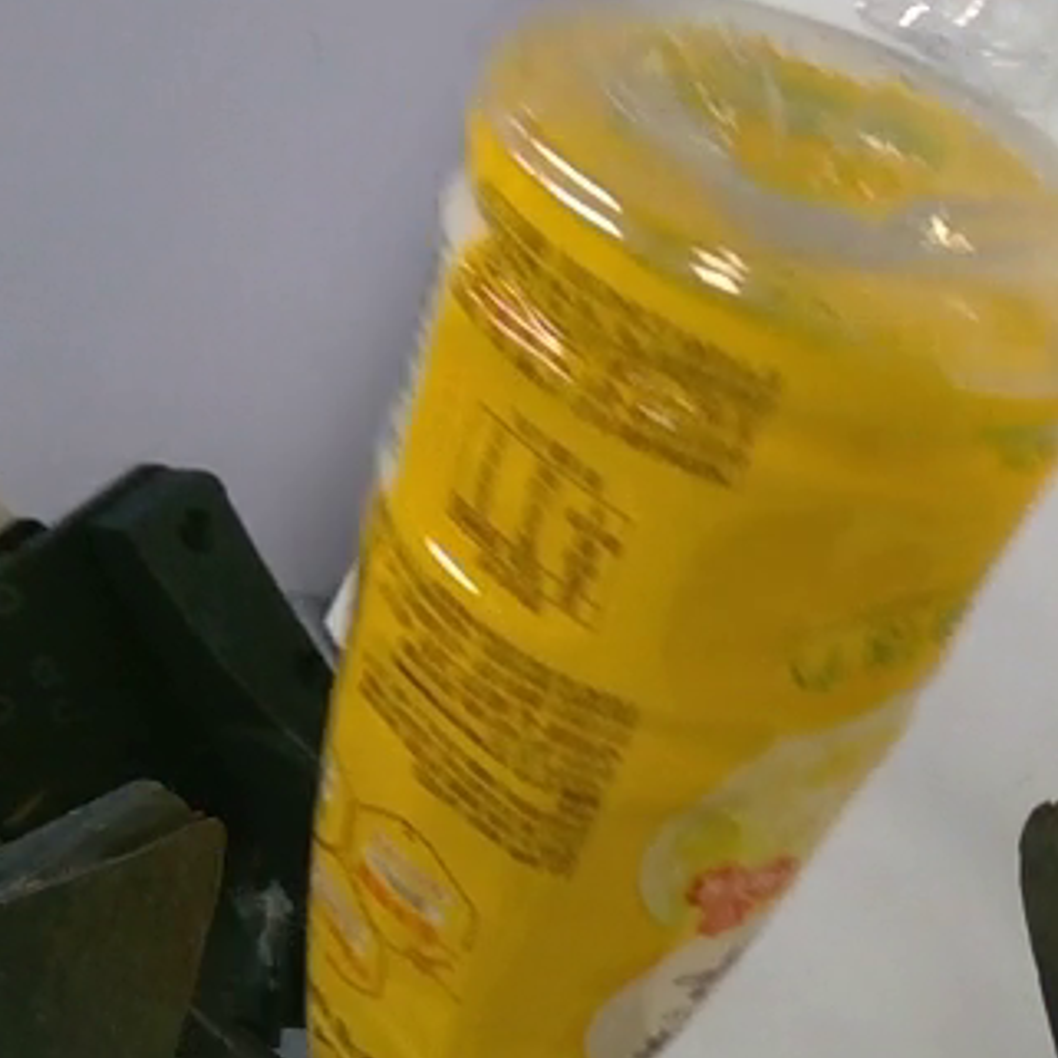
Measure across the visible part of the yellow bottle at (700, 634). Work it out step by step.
Real span ≈ 5.7 cm
Opposite edges: (399, 454), (889, 747)
Span in pixels = √((889 - 399)² + (747 - 454)²) = 571 px
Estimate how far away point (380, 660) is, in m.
0.154
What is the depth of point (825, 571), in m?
0.123
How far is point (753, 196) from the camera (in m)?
0.114
